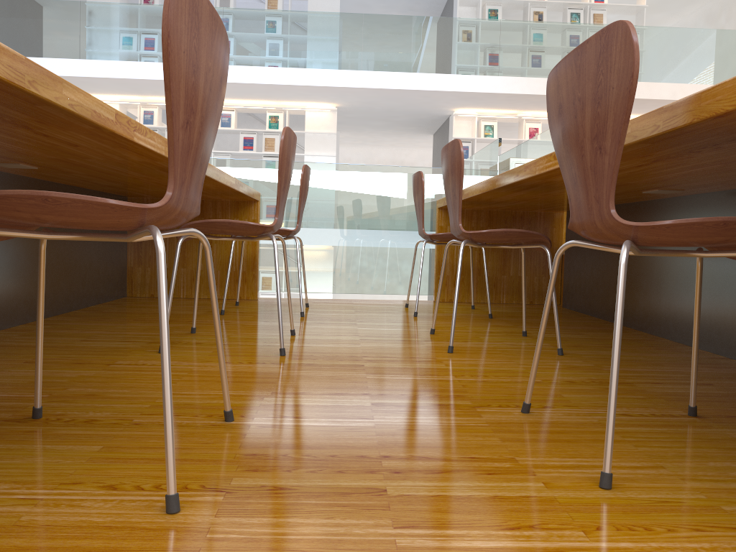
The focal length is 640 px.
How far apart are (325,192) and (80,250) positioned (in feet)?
4.59

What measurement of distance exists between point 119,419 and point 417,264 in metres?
2.75

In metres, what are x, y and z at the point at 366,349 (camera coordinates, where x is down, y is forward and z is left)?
(0.24, 2.07, 0.00)

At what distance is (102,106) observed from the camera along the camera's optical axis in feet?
4.01

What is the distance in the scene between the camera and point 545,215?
3795 mm

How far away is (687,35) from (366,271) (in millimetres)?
7137

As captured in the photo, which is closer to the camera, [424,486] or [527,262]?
[424,486]

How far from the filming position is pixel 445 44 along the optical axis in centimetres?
841

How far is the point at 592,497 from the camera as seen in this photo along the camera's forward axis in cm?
90

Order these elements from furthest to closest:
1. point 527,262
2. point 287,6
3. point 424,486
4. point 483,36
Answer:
point 287,6 → point 483,36 → point 527,262 → point 424,486

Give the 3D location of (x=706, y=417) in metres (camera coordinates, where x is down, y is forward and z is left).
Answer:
(0.30, 1.35, -0.72)

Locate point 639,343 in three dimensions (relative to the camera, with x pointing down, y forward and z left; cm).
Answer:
(25, 238, -101)

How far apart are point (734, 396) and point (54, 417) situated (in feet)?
5.01

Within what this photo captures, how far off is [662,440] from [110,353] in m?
1.48

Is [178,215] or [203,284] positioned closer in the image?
[178,215]

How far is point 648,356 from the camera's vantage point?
2.09 metres

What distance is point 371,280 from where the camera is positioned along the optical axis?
3.80 m

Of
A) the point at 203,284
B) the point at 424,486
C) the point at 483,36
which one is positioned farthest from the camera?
the point at 483,36

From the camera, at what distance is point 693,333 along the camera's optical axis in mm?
1319

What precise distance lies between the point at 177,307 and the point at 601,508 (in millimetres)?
2593

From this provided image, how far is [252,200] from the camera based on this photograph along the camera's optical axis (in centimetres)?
350

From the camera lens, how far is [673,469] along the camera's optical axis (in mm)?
1024

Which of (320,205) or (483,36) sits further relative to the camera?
(483,36)
